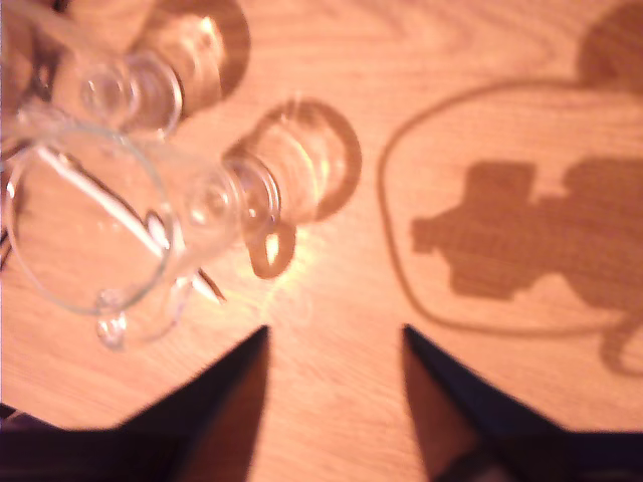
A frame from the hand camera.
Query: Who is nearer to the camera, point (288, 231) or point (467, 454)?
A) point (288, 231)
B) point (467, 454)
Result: B) point (467, 454)
